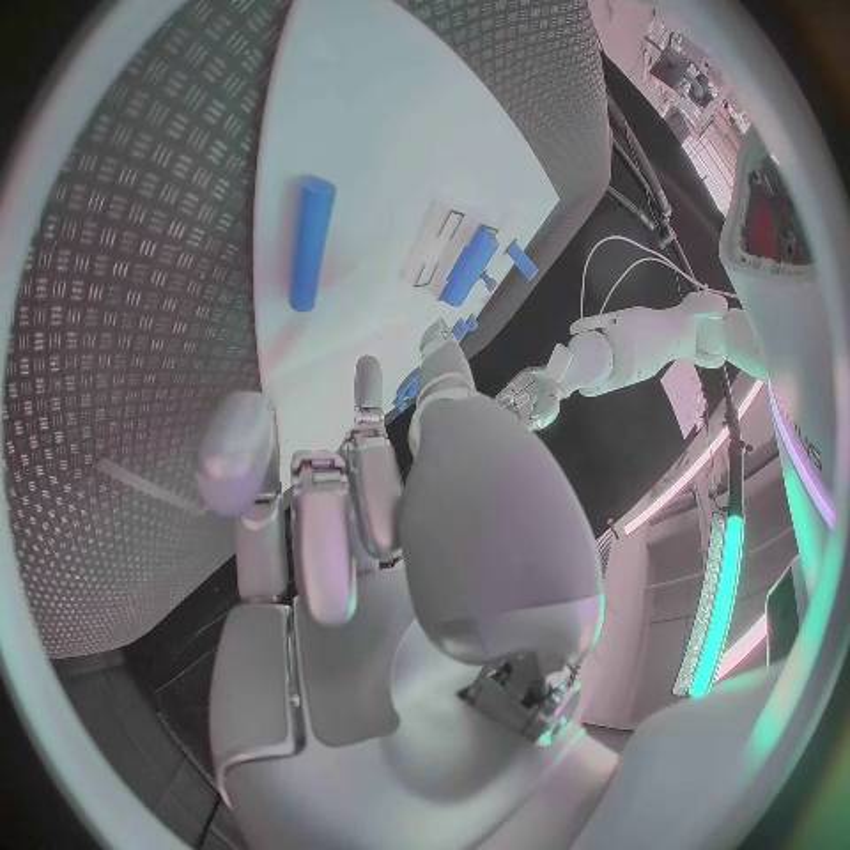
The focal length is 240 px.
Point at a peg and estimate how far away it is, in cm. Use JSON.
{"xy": [312, 239], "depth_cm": 8.2}
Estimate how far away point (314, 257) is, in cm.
8.9
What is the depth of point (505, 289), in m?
0.425
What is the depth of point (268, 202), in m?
0.071
